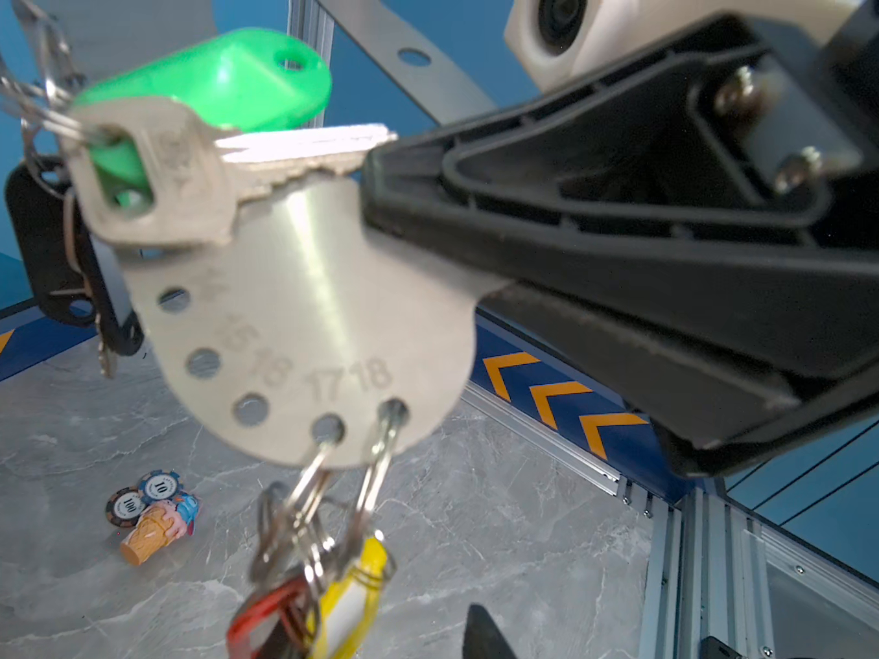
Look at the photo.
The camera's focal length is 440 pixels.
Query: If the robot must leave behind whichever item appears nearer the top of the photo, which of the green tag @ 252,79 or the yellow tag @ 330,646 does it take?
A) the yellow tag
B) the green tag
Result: A) the yellow tag
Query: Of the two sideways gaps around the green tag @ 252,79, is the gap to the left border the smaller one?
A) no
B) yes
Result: B) yes
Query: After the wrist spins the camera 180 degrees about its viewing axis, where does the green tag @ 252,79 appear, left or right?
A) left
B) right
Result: B) right
